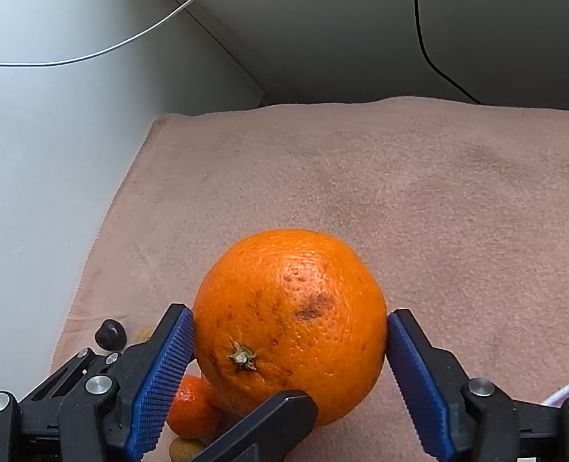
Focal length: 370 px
Prompt: Let me check the distance from the surface at 500,301 to the surface at 177,267. Give it in m. Digits only.
Response: 0.225

Prompt: Between the surface at 247,256 and the surface at 442,377, what's the distance (m)? Digits only.
Response: 0.070

Prompt: What's the length of the vector from the surface at 230,179 to the surface at 495,24 (m)? Digits only.
Response: 0.266

Prompt: Next: the surface at 495,24 or the surface at 500,301, which is closer to the camera?
Response: surface at 500,301

Prompt: In this picture, how far from the camera is the surface at 230,179 (m)? Digits only.
Response: 0.280

Prompt: Is the surface at 247,256 less than 0.05 meters from the camera?
Response: no

